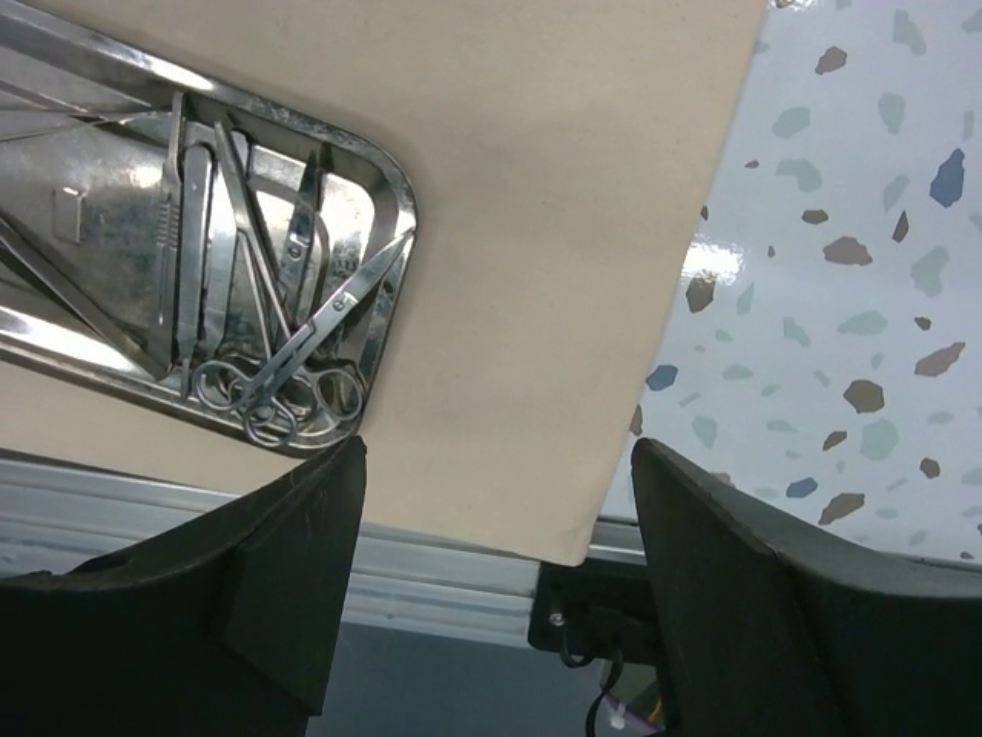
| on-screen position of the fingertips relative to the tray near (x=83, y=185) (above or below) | Below |
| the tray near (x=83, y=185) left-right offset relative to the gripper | Left 7 inches |
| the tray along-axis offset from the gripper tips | 6 inches |
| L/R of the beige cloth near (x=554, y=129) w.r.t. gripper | Right |
